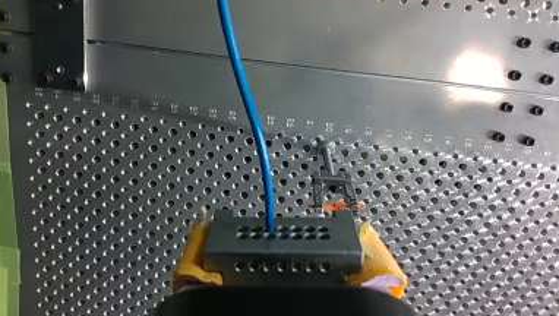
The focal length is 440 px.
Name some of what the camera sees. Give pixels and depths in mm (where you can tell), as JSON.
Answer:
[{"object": "dark grey connector", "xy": [284, 240], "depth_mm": 118}, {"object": "blue cable", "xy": [246, 98]}]

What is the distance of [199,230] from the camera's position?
13.0 centimetres

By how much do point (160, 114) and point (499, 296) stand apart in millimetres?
420

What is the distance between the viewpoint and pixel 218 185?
473mm

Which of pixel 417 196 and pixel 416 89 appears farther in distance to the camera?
pixel 417 196

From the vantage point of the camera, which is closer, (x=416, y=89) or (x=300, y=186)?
(x=416, y=89)

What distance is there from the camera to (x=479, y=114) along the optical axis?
1.440 feet

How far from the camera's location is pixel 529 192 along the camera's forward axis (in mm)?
457

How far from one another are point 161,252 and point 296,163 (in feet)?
0.606

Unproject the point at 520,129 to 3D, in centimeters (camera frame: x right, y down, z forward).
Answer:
(23.8, -2.8, 44.1)

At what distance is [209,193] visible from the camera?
476mm

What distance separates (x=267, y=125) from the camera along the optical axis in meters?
0.452

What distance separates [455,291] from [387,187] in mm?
147

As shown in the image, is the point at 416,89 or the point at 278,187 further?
the point at 278,187

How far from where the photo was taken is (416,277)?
48.9 centimetres

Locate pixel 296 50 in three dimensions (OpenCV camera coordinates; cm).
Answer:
(1.6, -10.4, 43.1)

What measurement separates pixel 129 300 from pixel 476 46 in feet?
1.517

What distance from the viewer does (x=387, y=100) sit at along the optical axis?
0.440 m
